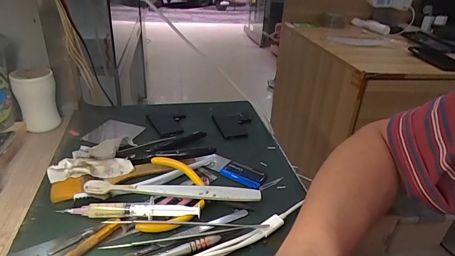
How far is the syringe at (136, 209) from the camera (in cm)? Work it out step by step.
Edges: (57, 210), (200, 210)
Physical span ≈ 14.4 cm
Span in pixels = 200 - 57 = 143 px
Focal length ≈ 320 px
Depth = focal length * physical span / span in pixels = 320 * 14.4 / 143 = 32.2 cm
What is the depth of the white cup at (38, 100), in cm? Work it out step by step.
Edges: (29, 68), (44, 132)
Physical span ≈ 9.7 cm
Span in pixels = sqrt((44 - 29)^2 + (132 - 68)^2) = 66 px
Depth = focal length * physical span / span in pixels = 320 * 9.7 / 66 = 47.0 cm
